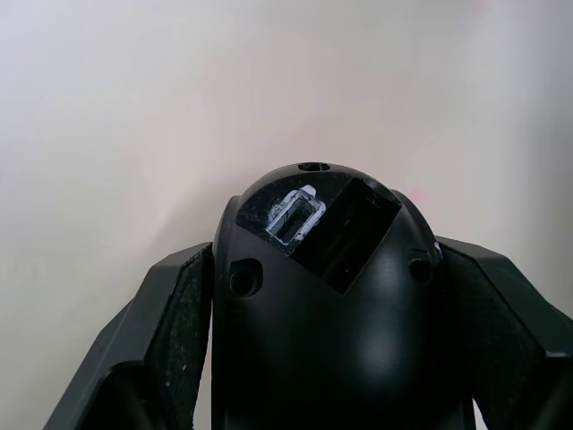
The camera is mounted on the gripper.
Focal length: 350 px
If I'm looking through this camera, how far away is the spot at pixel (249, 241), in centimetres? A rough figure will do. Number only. 8
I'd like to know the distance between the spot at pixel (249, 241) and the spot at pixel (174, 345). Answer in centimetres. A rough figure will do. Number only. 3
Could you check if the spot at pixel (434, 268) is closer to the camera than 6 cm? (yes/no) no
